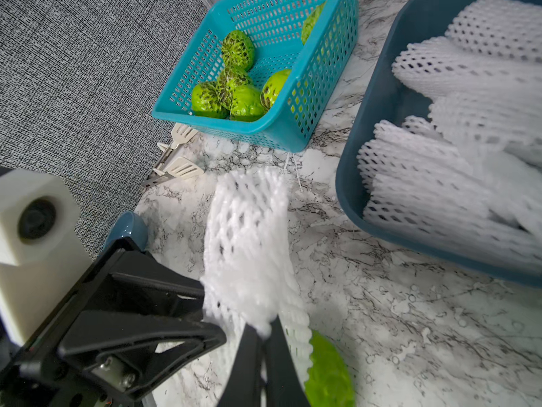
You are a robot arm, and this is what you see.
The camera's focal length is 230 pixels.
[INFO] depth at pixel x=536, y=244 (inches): 4.9
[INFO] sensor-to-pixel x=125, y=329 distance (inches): 5.1
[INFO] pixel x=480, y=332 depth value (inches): 6.7
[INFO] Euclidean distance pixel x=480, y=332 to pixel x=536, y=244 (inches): 3.2
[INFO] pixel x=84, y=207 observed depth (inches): 23.0
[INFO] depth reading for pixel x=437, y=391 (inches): 6.8
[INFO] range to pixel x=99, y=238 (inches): 24.6
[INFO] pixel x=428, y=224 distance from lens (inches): 6.4
